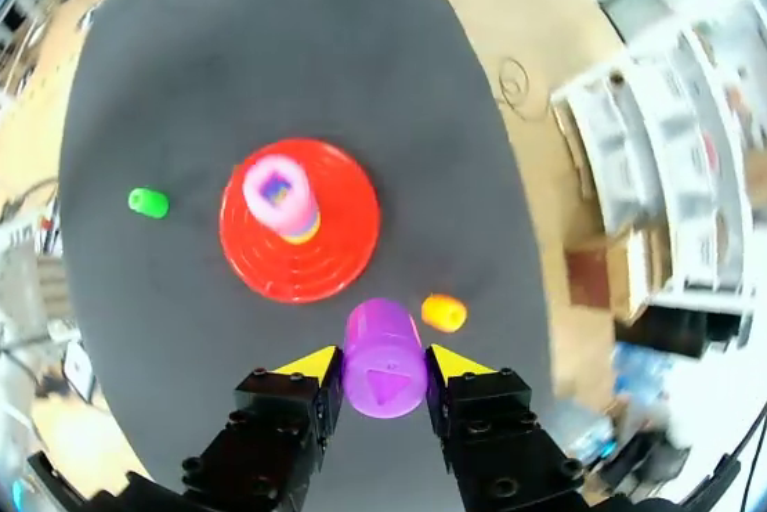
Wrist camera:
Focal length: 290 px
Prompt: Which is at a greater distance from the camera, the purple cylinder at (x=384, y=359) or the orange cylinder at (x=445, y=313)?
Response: The orange cylinder

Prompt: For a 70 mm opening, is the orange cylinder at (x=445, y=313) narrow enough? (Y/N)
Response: Y

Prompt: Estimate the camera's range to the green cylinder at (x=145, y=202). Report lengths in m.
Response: 0.220 m

